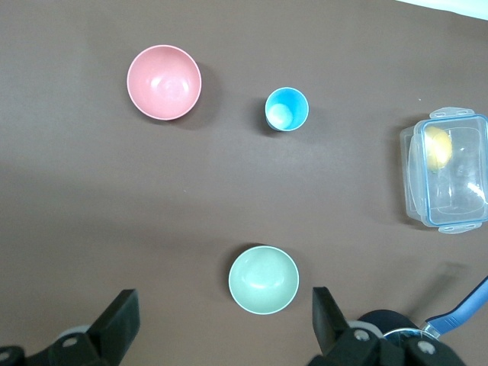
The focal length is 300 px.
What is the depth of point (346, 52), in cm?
59.1
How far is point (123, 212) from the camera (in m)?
0.594
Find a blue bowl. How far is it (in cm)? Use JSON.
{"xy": [287, 106], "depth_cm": 58.3}
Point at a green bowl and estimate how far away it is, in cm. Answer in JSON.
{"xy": [263, 274], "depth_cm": 60.4}
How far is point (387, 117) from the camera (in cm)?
60.2
